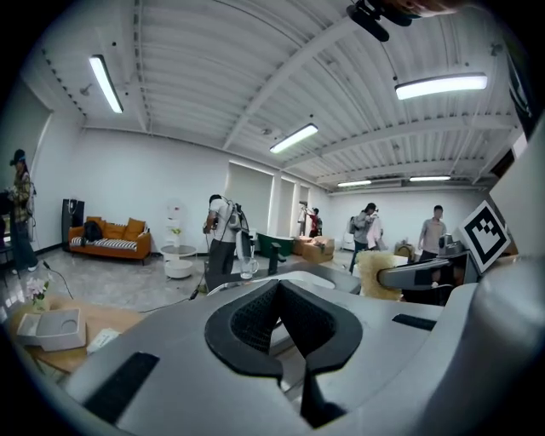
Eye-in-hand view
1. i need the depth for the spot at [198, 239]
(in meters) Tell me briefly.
2.74 meters or so.
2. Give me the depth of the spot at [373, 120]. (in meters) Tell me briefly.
1.54 meters.
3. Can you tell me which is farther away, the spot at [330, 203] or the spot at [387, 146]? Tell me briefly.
My answer is the spot at [330, 203].
